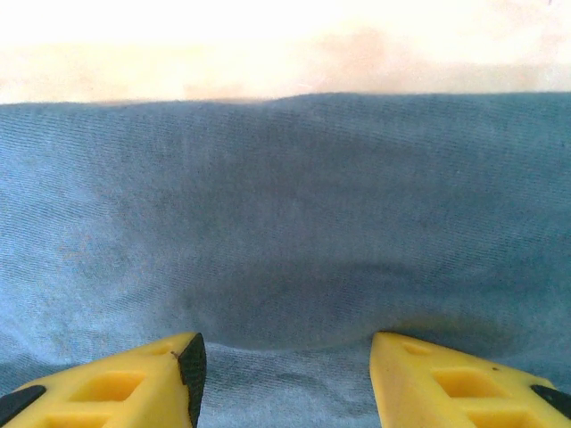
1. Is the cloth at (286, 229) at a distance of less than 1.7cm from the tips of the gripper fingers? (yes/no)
No.
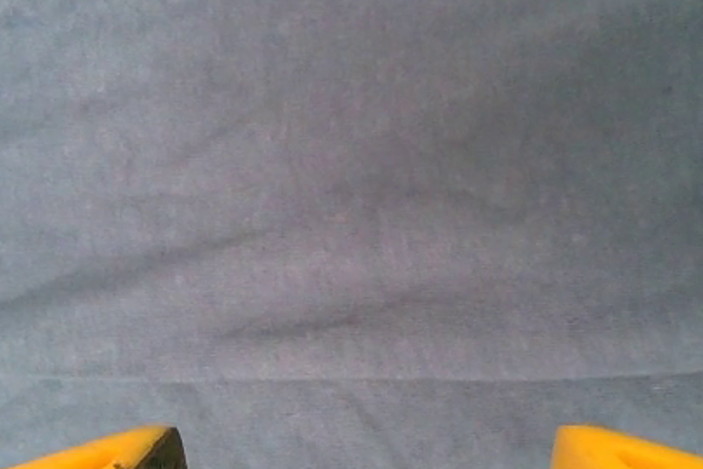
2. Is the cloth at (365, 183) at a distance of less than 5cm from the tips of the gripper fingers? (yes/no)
No.
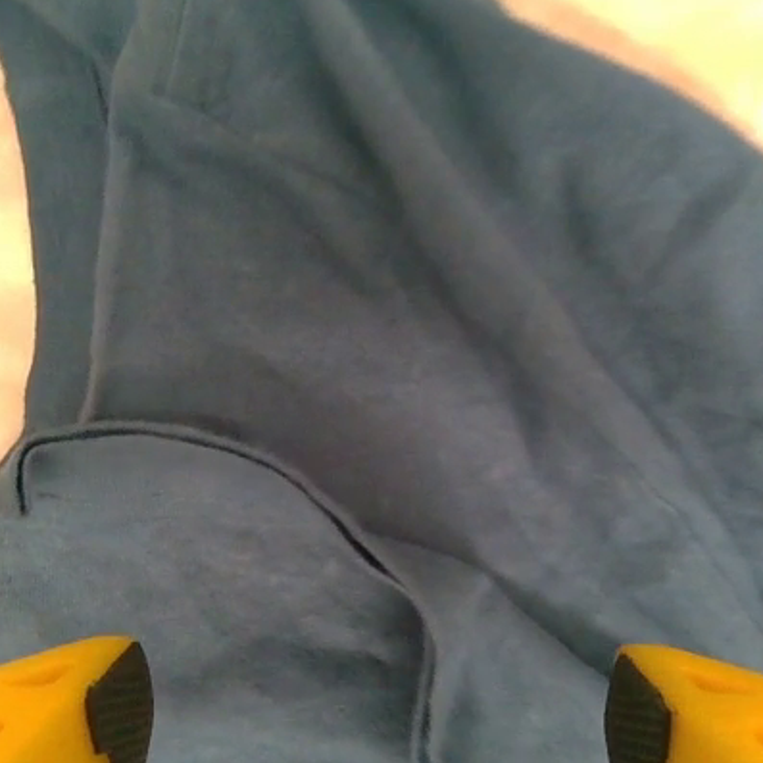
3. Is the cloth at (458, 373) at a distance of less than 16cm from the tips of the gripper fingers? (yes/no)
Yes.
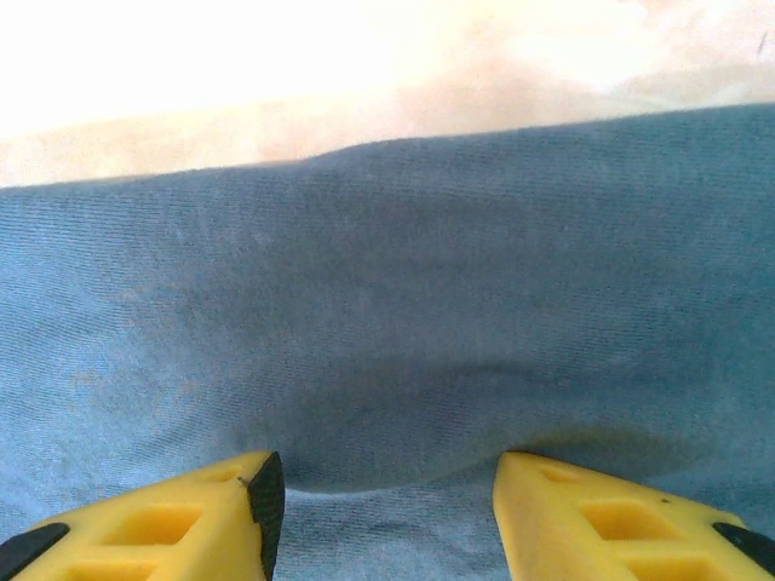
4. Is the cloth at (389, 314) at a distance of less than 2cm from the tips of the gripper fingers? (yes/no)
No.
